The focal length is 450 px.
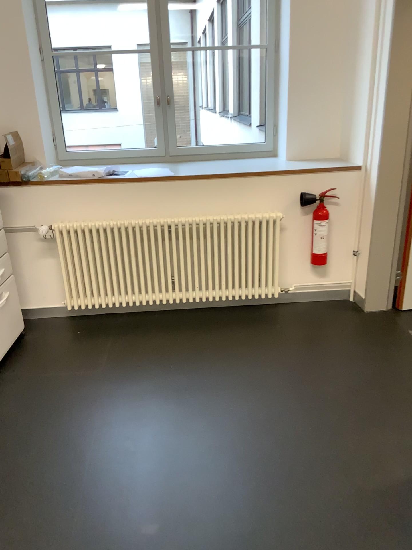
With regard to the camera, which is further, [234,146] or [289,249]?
[234,146]

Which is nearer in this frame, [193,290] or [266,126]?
[193,290]

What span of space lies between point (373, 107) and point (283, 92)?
73cm

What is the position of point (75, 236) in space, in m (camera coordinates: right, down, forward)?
(-0.84, -0.21, 2.94)

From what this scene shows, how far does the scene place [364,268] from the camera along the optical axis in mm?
3082

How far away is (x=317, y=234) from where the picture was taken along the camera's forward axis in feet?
10.4

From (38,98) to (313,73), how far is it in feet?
6.58

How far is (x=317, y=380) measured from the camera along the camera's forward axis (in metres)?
2.44

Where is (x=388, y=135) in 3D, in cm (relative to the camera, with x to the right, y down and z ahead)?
(110, -80, 274)

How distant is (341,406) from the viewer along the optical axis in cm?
223

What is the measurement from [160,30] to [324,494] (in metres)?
3.19

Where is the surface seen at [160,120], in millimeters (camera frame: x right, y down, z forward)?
(-346, -1165, 3566)

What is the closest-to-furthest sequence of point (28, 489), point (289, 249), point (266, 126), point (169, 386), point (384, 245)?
point (28, 489) → point (169, 386) → point (384, 245) → point (289, 249) → point (266, 126)

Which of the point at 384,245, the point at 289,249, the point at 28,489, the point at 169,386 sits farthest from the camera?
the point at 289,249

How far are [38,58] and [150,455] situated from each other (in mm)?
2872

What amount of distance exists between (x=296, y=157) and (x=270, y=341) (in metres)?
1.44

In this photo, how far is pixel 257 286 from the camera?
127 inches

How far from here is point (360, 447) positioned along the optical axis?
1.97 metres

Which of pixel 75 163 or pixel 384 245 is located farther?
pixel 75 163

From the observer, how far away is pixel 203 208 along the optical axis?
3064mm

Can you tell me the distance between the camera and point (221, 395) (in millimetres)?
2348

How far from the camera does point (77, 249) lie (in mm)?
2975

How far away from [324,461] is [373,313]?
1488mm
